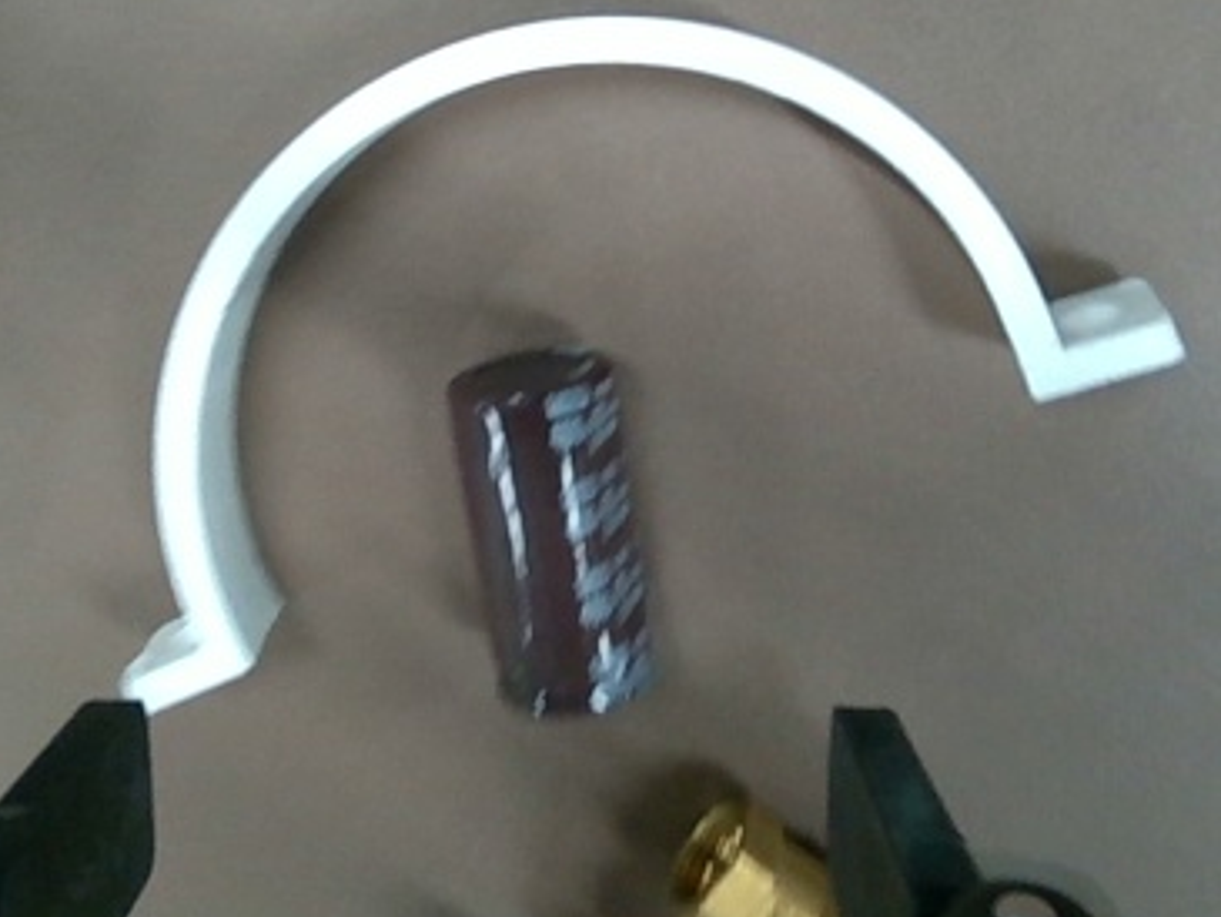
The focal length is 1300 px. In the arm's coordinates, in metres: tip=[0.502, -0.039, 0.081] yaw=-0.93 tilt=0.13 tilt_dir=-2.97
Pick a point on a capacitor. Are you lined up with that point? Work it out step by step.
Capacitor: pixel (560, 527)
Spot straight below the gripper: (531, 579)
Gap right in the image ≈ 0.005 m
Gap up in the image ≈ 0.010 m
Image right, in the arm's axes = (cos(yaw), sin(yaw)) = (cos(-0.93), sin(-0.93)) = (0.598, -0.802)
Image up, in the arm's axes = (-sin(yaw), cos(yaw)) = (0.802, 0.598)
Move = gap right × image right + gap up × image up = 0.005 × (0.598, -0.802) + 0.010 × (0.802, 0.598) = (0.011, 0.002) m
Target = tip + move = (0.502, -0.039) + (0.011, 0.002) = (0.513, -0.037) m
Length of the move = √(0.011² + 0.002²) = 0.011 m
Lined up (within 0.02 m)? 0.011 < 0.02, so yes
